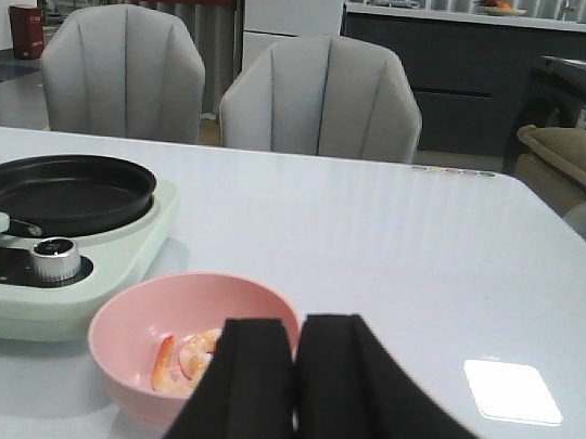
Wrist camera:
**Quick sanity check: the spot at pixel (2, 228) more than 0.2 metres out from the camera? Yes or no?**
Yes

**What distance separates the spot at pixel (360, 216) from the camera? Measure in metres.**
The camera is 0.685 metres from the spot at pixel (360, 216).

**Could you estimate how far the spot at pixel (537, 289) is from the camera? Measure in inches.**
Depth: 21.7 inches.

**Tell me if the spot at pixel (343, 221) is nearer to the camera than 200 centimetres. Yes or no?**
Yes

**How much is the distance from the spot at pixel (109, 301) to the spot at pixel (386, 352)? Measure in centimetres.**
They're about 29.0 centimetres apart.

